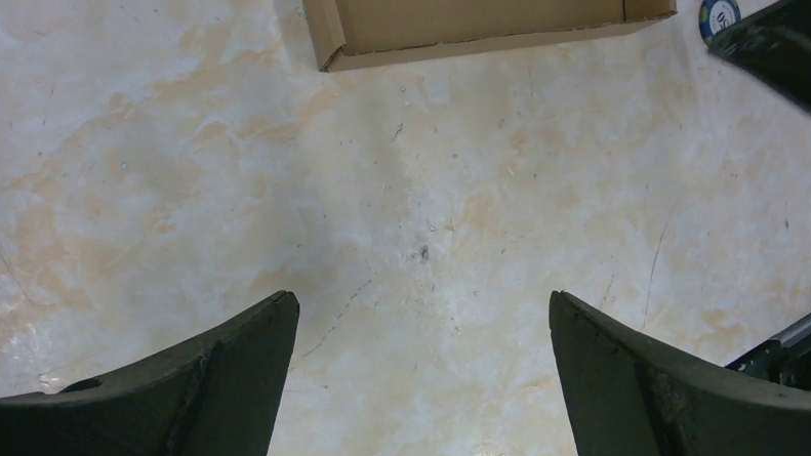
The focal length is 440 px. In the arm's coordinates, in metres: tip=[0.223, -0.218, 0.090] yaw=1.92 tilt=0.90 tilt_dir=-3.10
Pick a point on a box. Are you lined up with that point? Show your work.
Box: pixel (370, 33)
Spot straight below the gripper: (364, 281)
Gap right in the image ≈ 0.000 m
Gap up in the image ≈ 0.120 m
Image right, in the arm's axes = (cos(yaw), sin(yaw)) = (cos(1.92), sin(1.92)) = (-0.342, 0.940)
Image up, in the arm's axes = (-sin(yaw), cos(yaw)) = (-0.940, -0.342)
Move = gap right · image right + gap up · image up = 0.000 · (-0.342, 0.940) + 0.120 · (-0.940, -0.342) = (-0.113, -0.041) m
Target = tip + move = (0.223, -0.218) + (-0.113, -0.041) = (0.110, -0.259) m
Distance to move = √((-0.113)² + (-0.041)²) = 0.120 m
Lined up (within 0.02 m)? 0.120 ≥ 0.02, so no
